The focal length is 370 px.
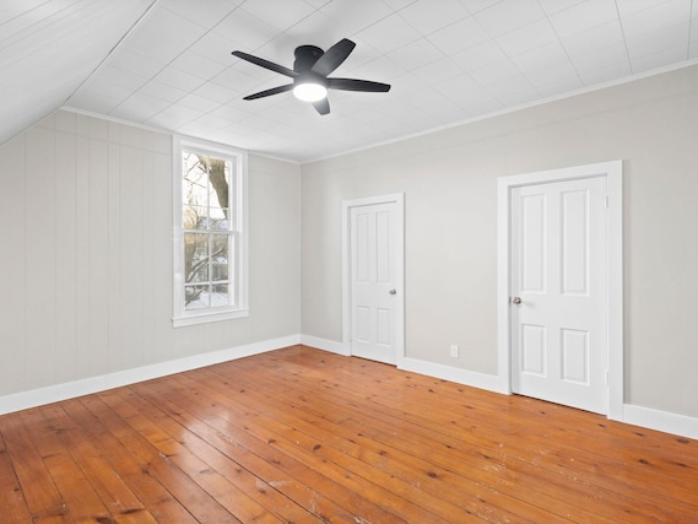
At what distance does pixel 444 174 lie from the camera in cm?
419

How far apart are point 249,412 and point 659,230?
3711mm

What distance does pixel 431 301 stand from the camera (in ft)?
14.1

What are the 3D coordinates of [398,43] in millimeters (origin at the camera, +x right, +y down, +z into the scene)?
(333, -1483, 2536)

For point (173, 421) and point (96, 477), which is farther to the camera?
point (173, 421)

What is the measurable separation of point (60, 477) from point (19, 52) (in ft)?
7.89

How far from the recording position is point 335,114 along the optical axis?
3826 millimetres

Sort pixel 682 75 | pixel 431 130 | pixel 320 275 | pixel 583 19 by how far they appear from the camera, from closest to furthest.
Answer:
pixel 583 19, pixel 682 75, pixel 431 130, pixel 320 275

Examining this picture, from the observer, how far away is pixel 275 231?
5.51 m

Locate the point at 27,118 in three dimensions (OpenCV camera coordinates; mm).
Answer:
(-2593, -1158, 3018)

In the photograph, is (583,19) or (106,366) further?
(106,366)

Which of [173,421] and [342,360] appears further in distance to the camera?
[342,360]

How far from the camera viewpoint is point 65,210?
364 cm

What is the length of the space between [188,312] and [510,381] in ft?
12.3

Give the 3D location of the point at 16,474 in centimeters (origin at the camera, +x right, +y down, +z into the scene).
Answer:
(-211, 135, 238)

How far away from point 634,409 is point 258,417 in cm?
311

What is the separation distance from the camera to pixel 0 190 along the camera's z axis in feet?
10.7

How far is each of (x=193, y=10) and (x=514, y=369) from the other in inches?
155

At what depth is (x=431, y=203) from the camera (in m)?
4.30

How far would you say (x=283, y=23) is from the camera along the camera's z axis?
2293 mm

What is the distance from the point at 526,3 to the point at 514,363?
3037mm

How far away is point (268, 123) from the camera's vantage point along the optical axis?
4.04 m

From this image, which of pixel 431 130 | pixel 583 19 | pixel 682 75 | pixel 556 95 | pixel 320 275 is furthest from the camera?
pixel 320 275
